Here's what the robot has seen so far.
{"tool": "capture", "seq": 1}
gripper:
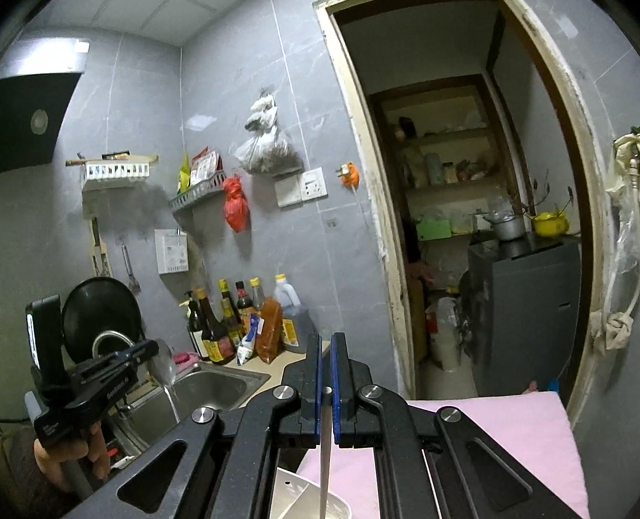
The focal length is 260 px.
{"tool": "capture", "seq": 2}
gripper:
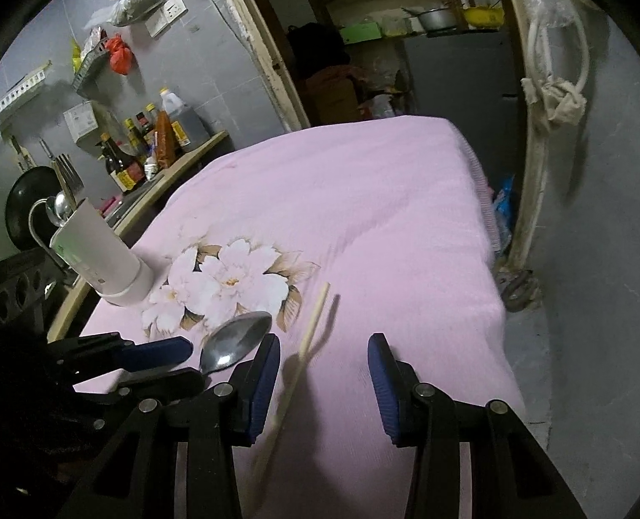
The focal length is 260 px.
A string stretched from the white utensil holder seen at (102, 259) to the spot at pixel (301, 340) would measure 24 centimeters.
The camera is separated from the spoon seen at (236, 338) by 15 centimeters.
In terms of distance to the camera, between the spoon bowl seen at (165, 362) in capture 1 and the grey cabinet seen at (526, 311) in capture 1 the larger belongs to the grey cabinet.
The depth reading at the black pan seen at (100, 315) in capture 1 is 56 centimeters.
